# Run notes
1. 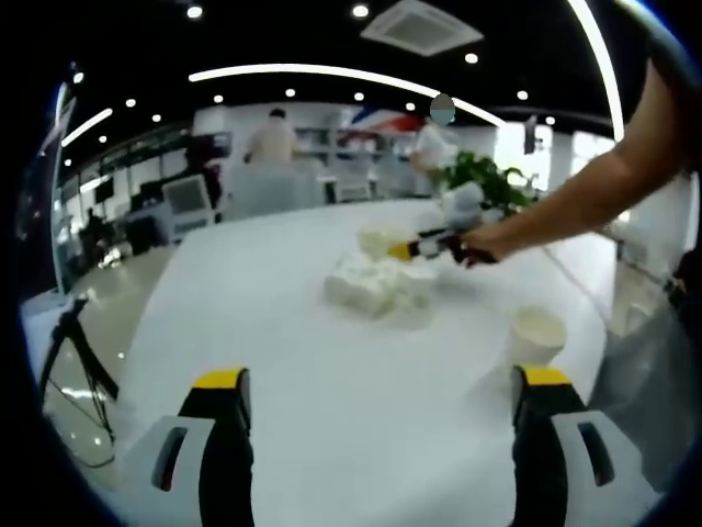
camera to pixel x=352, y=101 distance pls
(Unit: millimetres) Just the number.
4597
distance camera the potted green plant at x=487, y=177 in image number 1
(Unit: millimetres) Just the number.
699
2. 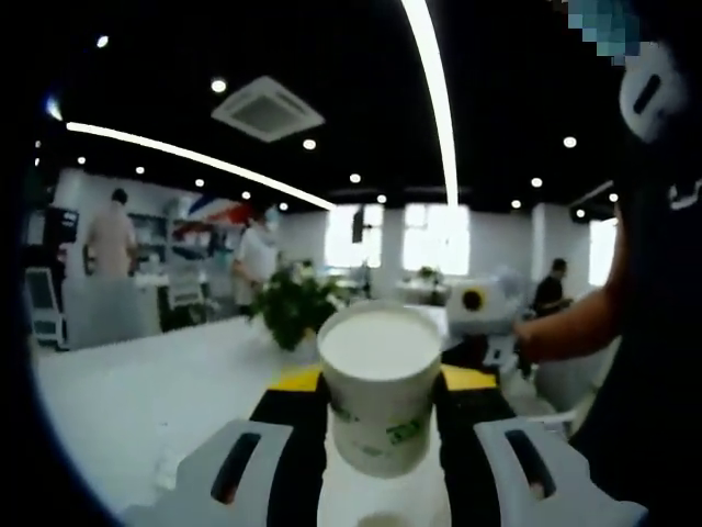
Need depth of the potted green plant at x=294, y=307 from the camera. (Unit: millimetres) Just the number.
682
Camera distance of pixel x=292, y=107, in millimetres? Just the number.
1708
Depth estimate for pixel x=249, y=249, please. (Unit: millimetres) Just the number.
1445
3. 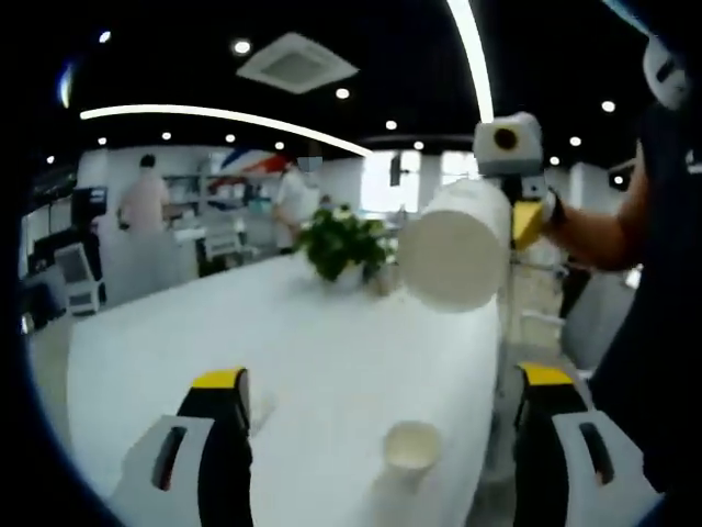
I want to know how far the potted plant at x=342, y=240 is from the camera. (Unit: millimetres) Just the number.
768
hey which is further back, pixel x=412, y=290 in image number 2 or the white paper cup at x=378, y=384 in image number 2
pixel x=412, y=290 in image number 2
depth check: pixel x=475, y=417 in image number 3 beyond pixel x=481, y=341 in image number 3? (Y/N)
N.
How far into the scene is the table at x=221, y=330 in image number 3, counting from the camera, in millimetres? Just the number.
540
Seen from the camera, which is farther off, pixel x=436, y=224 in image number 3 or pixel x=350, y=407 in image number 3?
pixel x=350, y=407 in image number 3
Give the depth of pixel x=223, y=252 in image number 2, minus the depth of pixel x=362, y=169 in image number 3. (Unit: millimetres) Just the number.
-1751
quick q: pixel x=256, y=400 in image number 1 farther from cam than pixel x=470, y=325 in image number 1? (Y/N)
N.
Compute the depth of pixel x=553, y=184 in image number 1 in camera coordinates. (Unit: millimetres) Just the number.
3935
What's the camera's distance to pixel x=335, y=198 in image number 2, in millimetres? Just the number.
6394
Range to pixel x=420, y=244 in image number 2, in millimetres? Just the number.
5588
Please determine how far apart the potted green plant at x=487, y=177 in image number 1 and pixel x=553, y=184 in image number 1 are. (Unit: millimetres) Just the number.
5203
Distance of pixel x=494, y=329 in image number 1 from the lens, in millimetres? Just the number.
335
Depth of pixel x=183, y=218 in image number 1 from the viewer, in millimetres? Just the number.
1487
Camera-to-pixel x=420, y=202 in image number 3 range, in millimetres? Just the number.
5611
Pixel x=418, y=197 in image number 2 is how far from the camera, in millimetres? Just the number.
5644
